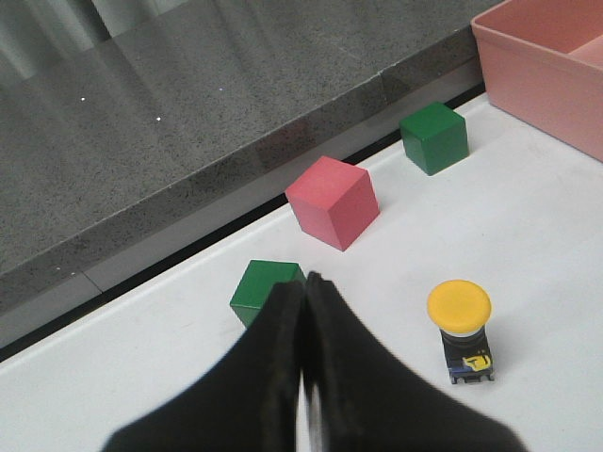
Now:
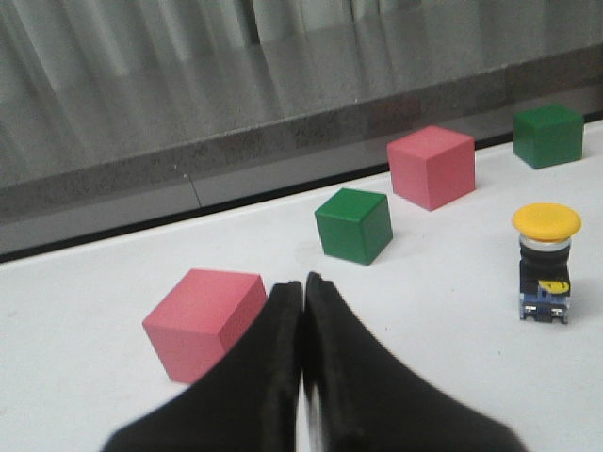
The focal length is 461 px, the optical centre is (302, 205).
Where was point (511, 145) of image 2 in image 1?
[401, 145]
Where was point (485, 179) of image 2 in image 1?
[386, 196]
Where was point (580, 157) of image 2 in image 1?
[468, 154]
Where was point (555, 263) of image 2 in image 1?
[474, 342]
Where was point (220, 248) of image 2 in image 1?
[138, 345]
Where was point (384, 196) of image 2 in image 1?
[296, 263]
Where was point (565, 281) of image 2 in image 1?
[486, 354]
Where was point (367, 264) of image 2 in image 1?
hidden
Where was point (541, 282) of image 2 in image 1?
[465, 360]
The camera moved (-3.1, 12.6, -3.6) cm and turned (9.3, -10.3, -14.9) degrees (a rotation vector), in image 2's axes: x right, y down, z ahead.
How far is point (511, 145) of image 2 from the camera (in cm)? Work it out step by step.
Match in image 1: (401, 145)
Lens distortion: small
With the camera's turn undone = (401, 145) rotated by (-9.3, 10.3, 14.9) degrees = (494, 258)
Disparity in y = 258 - 145 = 113 px
Pixels from centre = 258 - 205 = 53 px
Depth = (focal length * move down - pixels from centre * move ahead) / disparity = (461 * 12.6 - 53 * (-3.6)) / 113 = (5808.6 - (-190.8)) / 113 = 5999.4 / 113 = 53.1 cm
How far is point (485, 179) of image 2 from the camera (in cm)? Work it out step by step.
Match in image 1: (386, 196)
Lens distortion: small
With the camera's turn undone = (386, 196) rotated by (-9.3, 10.3, 14.9) degrees = (466, 307)
Disparity in y = 307 - 179 = 128 px
Pixels from centre = 307 - 205 = 102 px
Depth = (focal length * move down - pixels from centre * move ahead) / disparity = (461 * 12.6 - 102 * (-3.6)) / 128 = (5808.6 - (-367.2)) / 128 = 6175.8 / 128 = 48.2 cm
